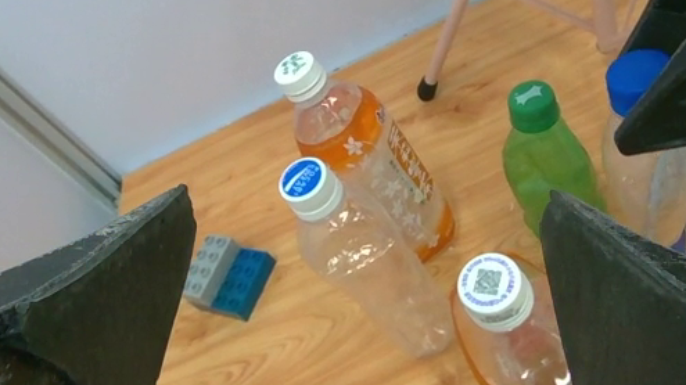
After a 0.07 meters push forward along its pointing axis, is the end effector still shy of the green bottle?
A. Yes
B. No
A
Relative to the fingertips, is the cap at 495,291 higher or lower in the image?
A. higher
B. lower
B
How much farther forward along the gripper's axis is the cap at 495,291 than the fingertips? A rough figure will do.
0.03 meters.
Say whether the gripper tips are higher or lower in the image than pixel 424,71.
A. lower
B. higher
A
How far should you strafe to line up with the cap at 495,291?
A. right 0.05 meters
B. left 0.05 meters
A
